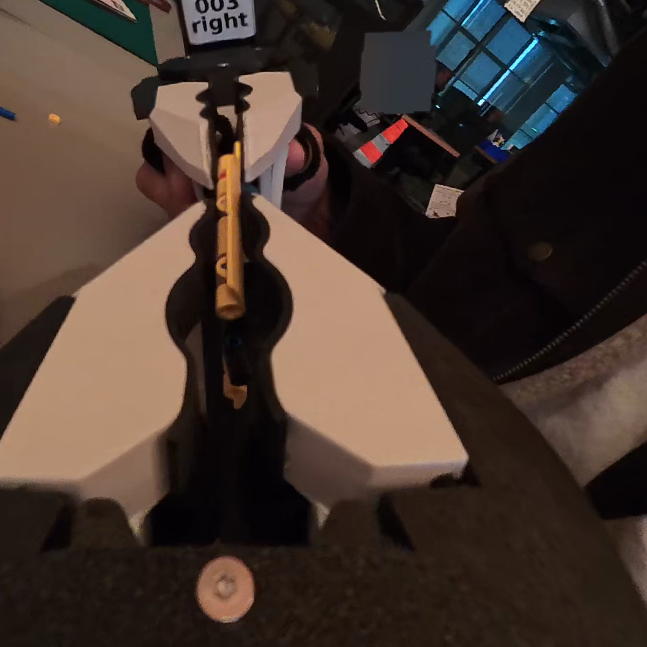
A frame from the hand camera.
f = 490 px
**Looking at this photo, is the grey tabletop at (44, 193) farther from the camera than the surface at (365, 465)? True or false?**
true

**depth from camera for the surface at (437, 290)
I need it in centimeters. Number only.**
36.4

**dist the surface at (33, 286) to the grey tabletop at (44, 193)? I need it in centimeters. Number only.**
8.3

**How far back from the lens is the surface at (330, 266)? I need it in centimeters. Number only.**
10.4

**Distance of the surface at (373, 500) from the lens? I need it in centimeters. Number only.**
6.9

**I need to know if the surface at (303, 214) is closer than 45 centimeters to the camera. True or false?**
true

